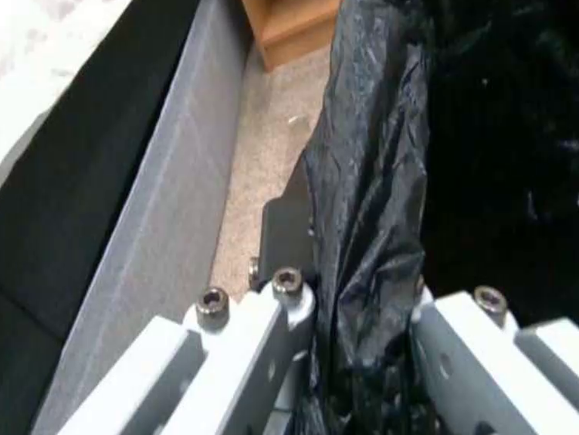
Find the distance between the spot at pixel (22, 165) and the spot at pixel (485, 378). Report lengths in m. Estimated: 0.476 m.
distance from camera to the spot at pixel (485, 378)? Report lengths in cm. Around 7.1 cm.
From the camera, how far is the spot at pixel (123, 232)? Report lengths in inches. The spot at pixel (123, 232) sits about 20.3 in away.
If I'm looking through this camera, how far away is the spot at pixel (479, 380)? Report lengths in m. About 0.073 m from the camera.
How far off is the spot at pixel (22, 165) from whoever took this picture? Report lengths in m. Close to 0.408 m.
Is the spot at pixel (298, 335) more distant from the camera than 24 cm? nope
